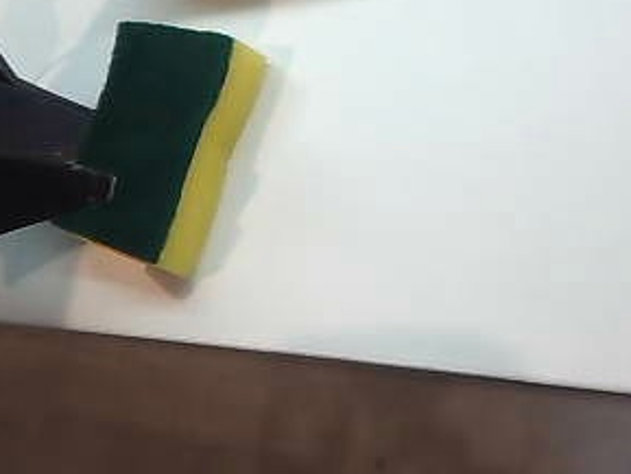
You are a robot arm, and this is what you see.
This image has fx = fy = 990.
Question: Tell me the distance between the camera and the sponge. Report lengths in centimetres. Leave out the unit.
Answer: 43.0

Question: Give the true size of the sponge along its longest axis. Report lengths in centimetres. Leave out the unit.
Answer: 10.1

